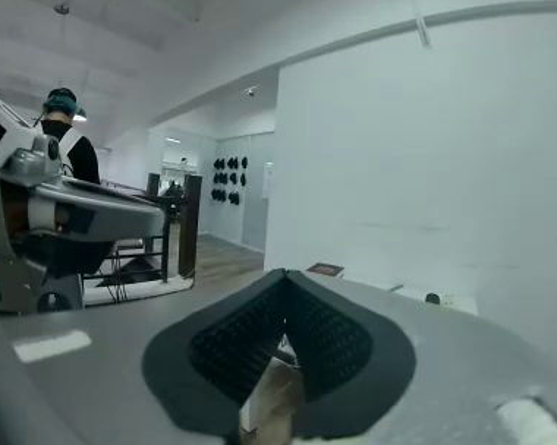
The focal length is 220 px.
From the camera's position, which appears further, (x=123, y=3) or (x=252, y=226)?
(x=252, y=226)

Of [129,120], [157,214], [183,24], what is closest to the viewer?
[157,214]

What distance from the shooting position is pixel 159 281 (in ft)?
6.901

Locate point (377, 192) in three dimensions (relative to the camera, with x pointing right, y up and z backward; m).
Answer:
(0.472, 0.129, -0.994)

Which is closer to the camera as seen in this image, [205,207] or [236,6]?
[236,6]

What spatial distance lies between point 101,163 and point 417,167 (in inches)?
301.47

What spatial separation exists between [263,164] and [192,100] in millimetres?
1947

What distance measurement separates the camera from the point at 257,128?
384.1cm

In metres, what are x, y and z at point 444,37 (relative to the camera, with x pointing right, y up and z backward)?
(0.817, 0.839, -0.651)

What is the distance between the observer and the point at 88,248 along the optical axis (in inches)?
6.04

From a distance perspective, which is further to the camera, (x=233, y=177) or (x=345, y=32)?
(x=233, y=177)

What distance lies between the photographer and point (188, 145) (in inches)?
179.12

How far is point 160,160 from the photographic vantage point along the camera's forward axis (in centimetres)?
393.9

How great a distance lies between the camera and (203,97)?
1.982 metres

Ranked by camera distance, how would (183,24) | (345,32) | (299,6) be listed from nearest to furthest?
(345,32) < (299,6) < (183,24)

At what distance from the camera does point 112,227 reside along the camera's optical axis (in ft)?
0.491

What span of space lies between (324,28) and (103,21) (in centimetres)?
367.9

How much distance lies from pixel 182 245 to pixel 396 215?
2051 mm

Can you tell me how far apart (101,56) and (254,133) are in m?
3.483

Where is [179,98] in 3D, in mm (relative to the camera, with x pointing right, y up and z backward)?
(-1213, 1417, -2229)

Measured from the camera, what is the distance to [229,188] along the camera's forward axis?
4.523 metres

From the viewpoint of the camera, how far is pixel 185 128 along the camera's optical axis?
4.233m

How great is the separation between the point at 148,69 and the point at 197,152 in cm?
206.0
